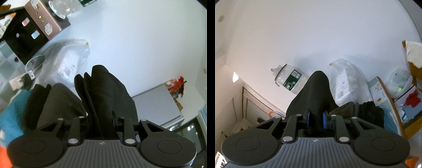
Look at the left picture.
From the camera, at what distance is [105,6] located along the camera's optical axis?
0.494 metres

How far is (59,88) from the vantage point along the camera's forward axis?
27.0 centimetres

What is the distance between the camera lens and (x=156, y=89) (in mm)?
1075

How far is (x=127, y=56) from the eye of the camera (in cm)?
78.9

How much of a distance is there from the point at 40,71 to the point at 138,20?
2.530 feet

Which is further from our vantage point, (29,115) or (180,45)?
(180,45)

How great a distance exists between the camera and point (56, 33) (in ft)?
1.177

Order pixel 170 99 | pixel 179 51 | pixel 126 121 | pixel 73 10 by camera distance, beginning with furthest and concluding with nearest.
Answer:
pixel 170 99 > pixel 179 51 > pixel 73 10 > pixel 126 121

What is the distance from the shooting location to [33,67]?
51.8 cm

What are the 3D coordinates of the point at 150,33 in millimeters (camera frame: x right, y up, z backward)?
(387, 456, -639)

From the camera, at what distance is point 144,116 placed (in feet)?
3.184

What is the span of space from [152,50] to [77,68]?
2.173 feet

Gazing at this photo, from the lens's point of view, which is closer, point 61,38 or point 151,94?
point 61,38

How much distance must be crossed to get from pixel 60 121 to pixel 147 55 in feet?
2.925

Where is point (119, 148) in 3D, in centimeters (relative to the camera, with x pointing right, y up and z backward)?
(1.0, -3.8, -5.4)

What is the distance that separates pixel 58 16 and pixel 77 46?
23.1 centimetres

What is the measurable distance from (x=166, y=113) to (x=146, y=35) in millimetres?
785

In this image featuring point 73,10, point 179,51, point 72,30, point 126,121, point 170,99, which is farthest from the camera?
point 170,99

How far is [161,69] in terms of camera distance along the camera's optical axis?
884 mm

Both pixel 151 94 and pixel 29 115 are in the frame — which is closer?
pixel 29 115

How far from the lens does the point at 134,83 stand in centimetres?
100.2

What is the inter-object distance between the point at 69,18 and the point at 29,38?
1.033 feet

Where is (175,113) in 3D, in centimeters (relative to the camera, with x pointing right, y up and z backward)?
(75.1, -25.4, -79.3)
